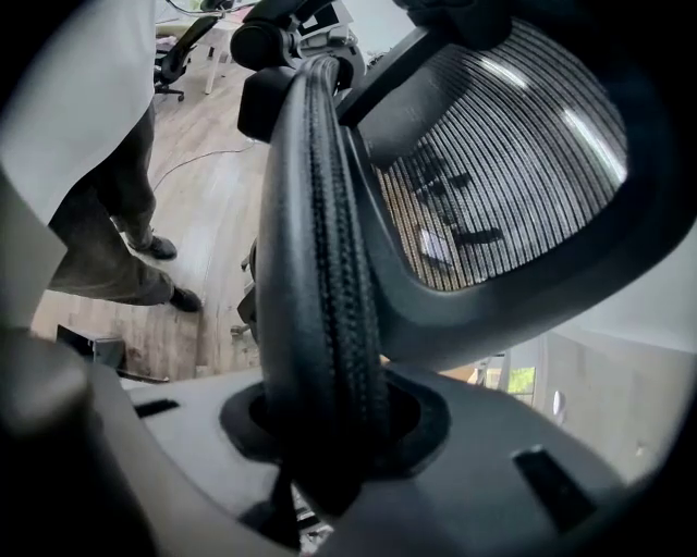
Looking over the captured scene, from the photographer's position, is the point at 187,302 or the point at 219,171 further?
the point at 219,171

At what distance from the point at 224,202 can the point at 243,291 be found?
63.2cm

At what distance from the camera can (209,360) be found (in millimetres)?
709

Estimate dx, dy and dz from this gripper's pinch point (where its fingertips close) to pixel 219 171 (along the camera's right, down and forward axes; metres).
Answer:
(-0.900, -0.856, 0.840)

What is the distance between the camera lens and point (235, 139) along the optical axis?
3.486 ft

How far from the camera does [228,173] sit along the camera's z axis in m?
0.987

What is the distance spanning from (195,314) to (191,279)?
0.205m

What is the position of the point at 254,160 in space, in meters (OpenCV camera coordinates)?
(-0.730, -1.002, 1.137)

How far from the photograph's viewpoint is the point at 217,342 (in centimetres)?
76.2

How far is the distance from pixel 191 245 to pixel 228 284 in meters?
0.336

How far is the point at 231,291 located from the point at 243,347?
0.342 m

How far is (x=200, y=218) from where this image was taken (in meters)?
0.832

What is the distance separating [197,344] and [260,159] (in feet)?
4.851

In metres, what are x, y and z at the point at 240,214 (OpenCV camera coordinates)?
(-0.688, -0.434, 0.995)

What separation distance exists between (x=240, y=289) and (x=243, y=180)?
33.51 inches

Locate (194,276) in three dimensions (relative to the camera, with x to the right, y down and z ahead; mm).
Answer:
(-831, -5, 761)

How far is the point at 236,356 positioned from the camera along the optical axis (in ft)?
2.642

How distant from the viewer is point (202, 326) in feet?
2.406

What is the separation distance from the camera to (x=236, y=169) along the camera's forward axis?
1.033 m

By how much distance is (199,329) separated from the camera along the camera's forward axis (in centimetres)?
72.3

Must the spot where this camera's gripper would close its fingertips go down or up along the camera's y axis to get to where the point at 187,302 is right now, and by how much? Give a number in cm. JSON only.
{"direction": "down", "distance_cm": 7.9}
